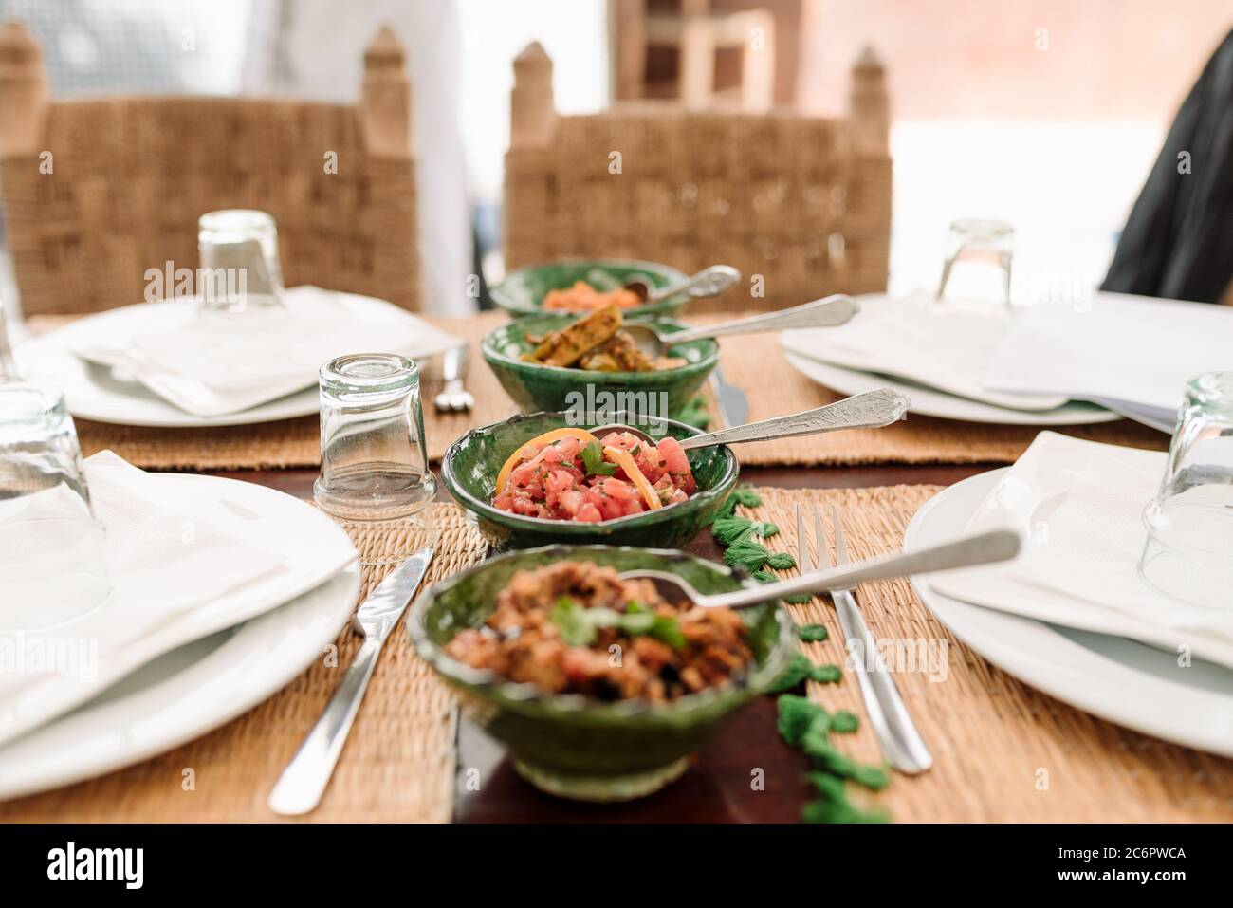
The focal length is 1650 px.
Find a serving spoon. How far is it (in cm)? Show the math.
Position in the image: (852, 570)
Edge pixels: (623, 578), (1019, 547)
Span in the image = √((1019 - 623)² + (578 - 547)²) = 397 px
Physical span ≈ 15.6 cm
Distance = focal length × physical span / span in the image = 1650 × 15.6 / 397 = 64.8 cm
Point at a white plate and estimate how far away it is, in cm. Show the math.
Position in the image: (137, 397)
Edge pixels: (19, 362), (422, 356)
Span in the image = √((422 - 19)² + (362 - 356)²) = 403 px
Physical span ≈ 23.0 cm
Distance = focal length × physical span / span in the image = 1650 × 23.0 / 403 = 94.2 cm
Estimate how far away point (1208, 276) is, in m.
1.25
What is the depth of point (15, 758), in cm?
61.1
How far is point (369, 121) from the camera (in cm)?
121.8
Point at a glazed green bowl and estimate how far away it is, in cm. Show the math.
Position in the image: (584, 723)
Edge pixels: (422, 657), (759, 694)
Span in the image = √((759 - 422)² + (694 - 657)²) = 339 px
Physical span ≈ 12.4 cm
Distance = focal length × physical span / span in the image = 1650 × 12.4 / 339 = 60.4 cm
